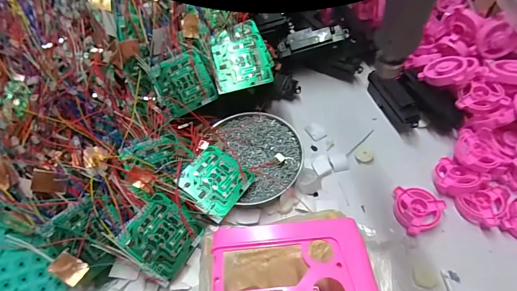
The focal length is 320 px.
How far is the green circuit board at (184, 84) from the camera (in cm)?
41.4
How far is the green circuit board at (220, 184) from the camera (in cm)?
37.5
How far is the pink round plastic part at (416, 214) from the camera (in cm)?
36.0
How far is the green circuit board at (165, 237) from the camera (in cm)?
34.2
